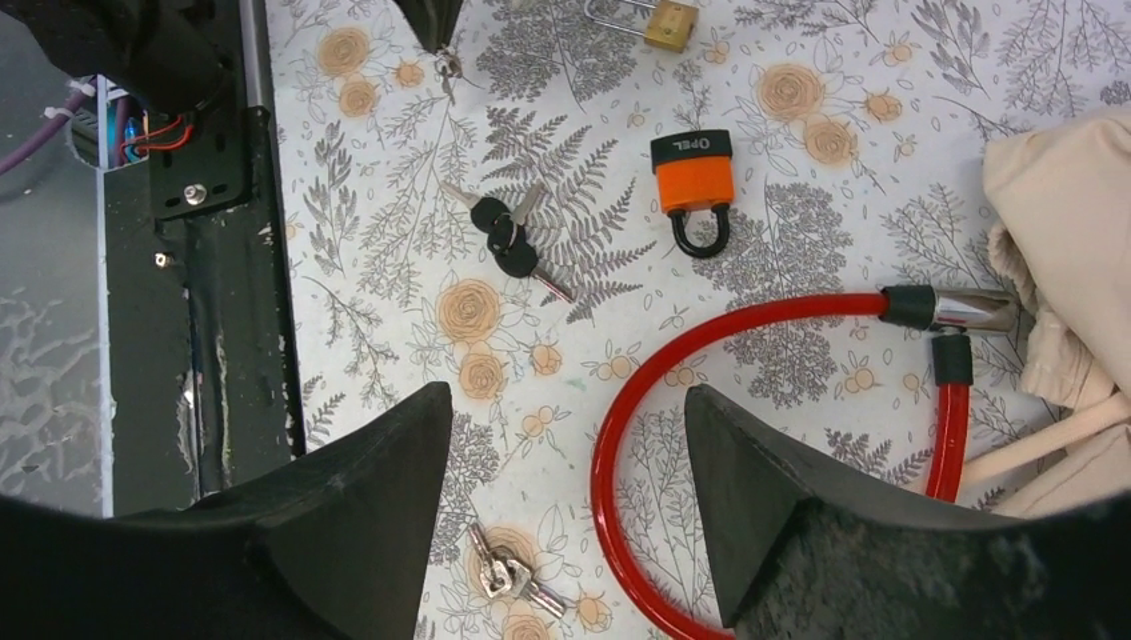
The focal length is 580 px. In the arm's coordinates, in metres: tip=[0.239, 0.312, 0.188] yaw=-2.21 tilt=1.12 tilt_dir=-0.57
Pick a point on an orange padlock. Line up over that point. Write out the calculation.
Orange padlock: pixel (692, 154)
Where the gripper would land: (613, 433)
Gap right in the picture ≈ 0.049 m
Gap up in the picture ≈ 0.155 m
Picture right, in the arm's axes = (cos(yaw), sin(yaw)) = (cos(-2.21), sin(-2.21)) = (-0.597, -0.803)
Picture up, in the arm's axes = (-sin(yaw), cos(yaw)) = (0.803, -0.597)
Move = gap right × picture right + gap up × picture up = 0.049 × (-0.597, -0.803) + 0.155 × (0.803, -0.597) = (0.095, -0.132) m
Goal = tip + move = (0.239, 0.312) + (0.095, -0.132) = (0.334, 0.180) m
Distance to move = √(0.095² + (-0.132)²) = 0.163 m
Lined up before moving (within 0.02 m)? 0.163 ≥ 0.02, so no
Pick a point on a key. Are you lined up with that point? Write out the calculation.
Key: pixel (516, 260)
Where the gripper would land: (613, 433)
Gap right in the picture ≈ -0.055 m
Gap up in the picture ≈ 0.101 m
Picture right, in the arm's axes = (cos(yaw), sin(yaw)) = (cos(-2.21), sin(-2.21)) = (-0.597, -0.803)
Picture up, in the arm's axes = (-sin(yaw), cos(yaw)) = (0.803, -0.597)
Move = gap right × picture right + gap up × picture up = -0.055 × (-0.597, -0.803) + 0.101 × (0.803, -0.597) = (0.114, -0.016) m
Goal = tip + move = (0.239, 0.312) + (0.114, -0.016) = (0.353, 0.296) m
Distance to move = √(0.114² + (-0.016)²) = 0.115 m
Lined up (within 0.02 m)? 0.115 ≥ 0.02, so no
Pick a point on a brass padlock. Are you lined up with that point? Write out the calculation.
Brass padlock: pixel (666, 34)
Where the gripper would land: (613, 433)
Gap right in the picture ≈ 0.038 m
Gap up in the picture ≈ 0.247 m
Picture right, in the arm's axes = (cos(yaw), sin(yaw)) = (cos(-2.21), sin(-2.21)) = (-0.597, -0.803)
Picture up, in the arm's axes = (-sin(yaw), cos(yaw)) = (0.803, -0.597)
Move = gap right × picture right + gap up × picture up = 0.038 × (-0.597, -0.803) + 0.247 × (0.803, -0.597) = (0.176, -0.178) m
Goal = tip + move = (0.239, 0.312) + (0.176, -0.178) = (0.415, 0.134) m
Distance to move = √(0.176² + (-0.178)²) = 0.250 m
Lined up (within 0.02 m)? 0.250 ≥ 0.02, so no
